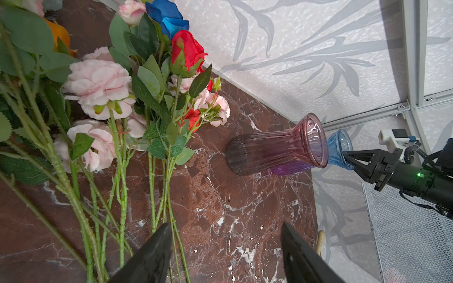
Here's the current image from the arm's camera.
Looking at the gripper, is the orange bloom near (59, 31) off to its left or its right? Tell me briefly. To bring the tool in line with the orange bloom near (59, 31), nudge it left.
